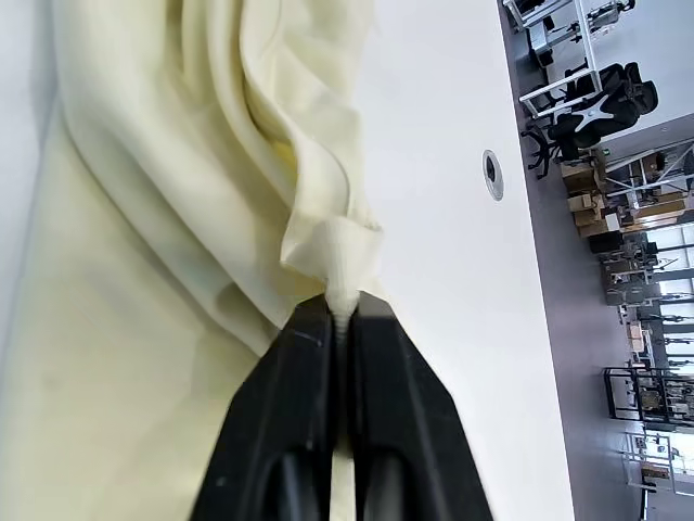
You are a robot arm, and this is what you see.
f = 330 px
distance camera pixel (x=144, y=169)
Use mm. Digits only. 104
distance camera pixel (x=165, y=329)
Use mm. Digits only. 108
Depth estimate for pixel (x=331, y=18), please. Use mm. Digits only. 173
